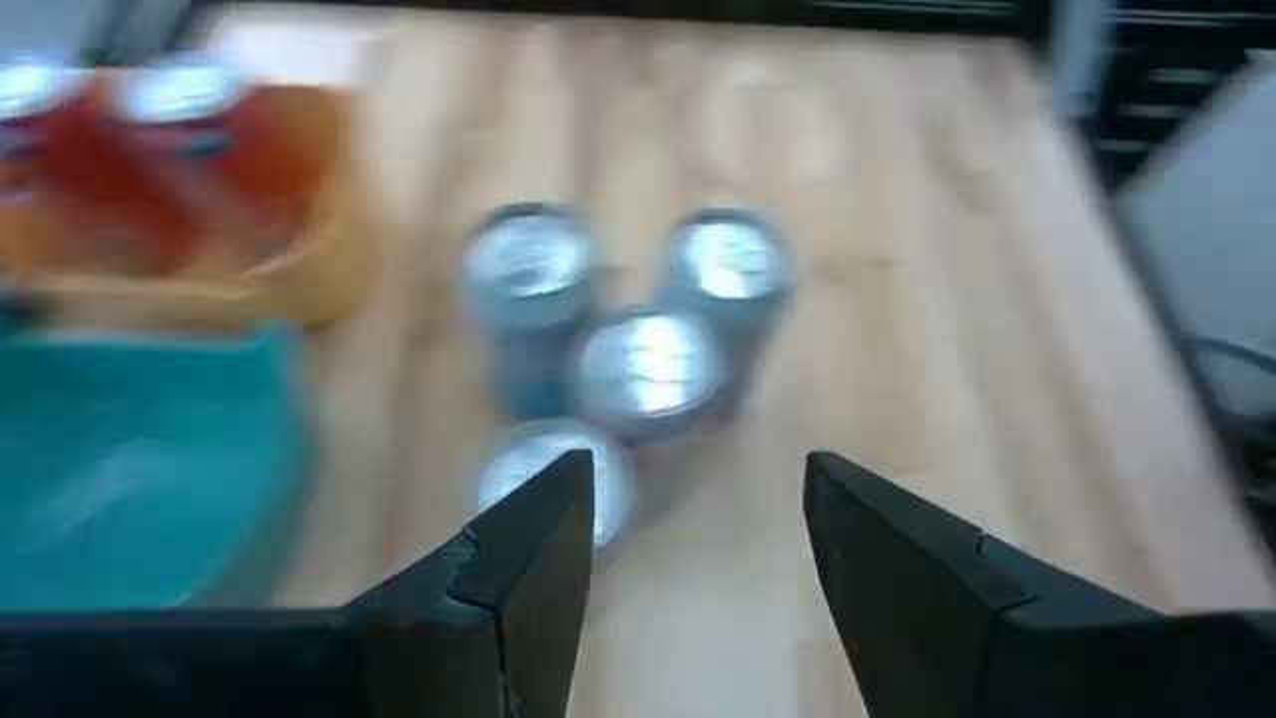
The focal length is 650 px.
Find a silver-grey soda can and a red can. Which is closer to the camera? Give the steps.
Silver-grey soda can: at (529, 270), depth ≈ 28.1 cm
Red can: at (196, 108), depth ≈ 31.7 cm
Comparison: 28.1 < 31.7
Closer: silver-grey soda can
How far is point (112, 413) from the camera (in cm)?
36.1
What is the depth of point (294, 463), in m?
0.312
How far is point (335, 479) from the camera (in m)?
0.354
